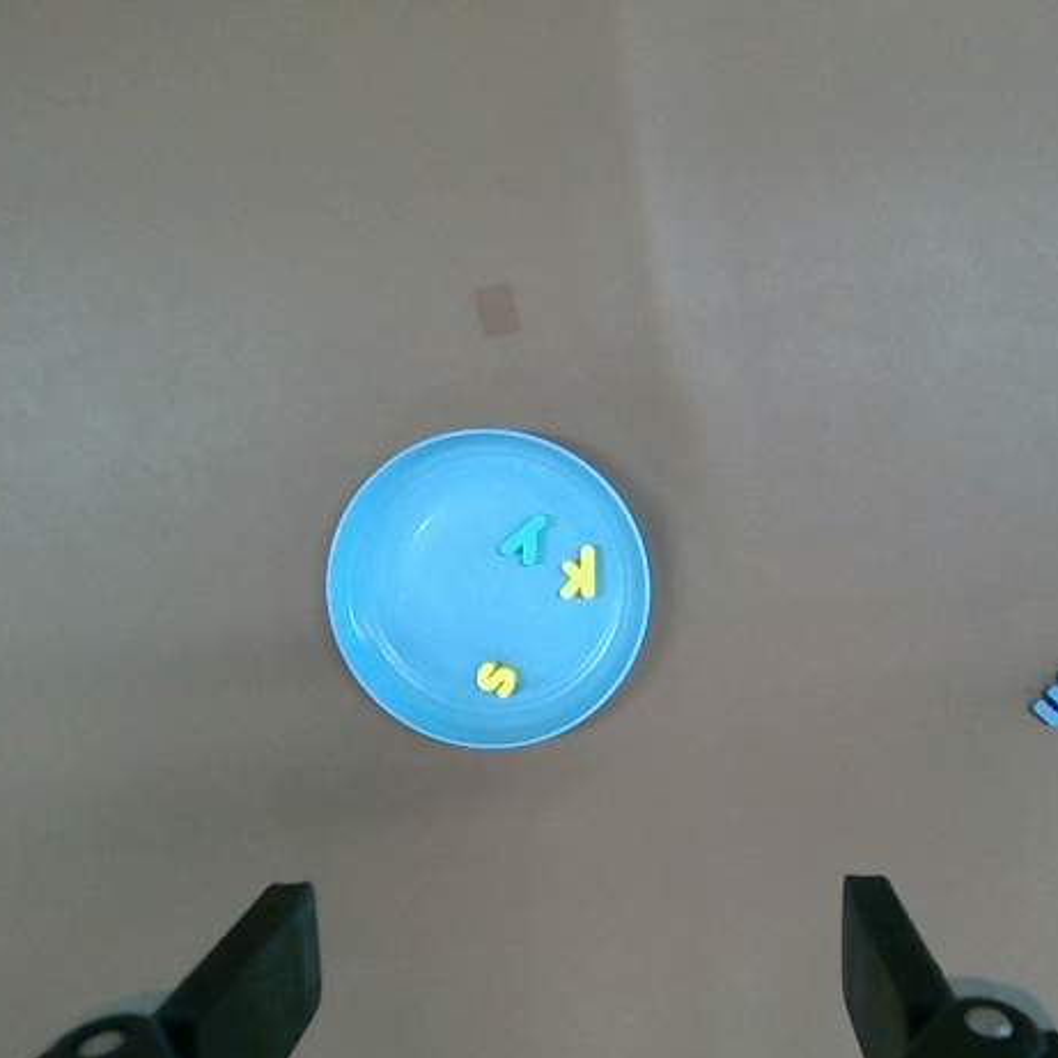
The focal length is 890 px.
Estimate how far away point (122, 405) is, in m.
0.550
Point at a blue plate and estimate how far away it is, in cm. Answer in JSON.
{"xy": [446, 586], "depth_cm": 56.3}
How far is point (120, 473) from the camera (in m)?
0.556
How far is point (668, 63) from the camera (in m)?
0.530
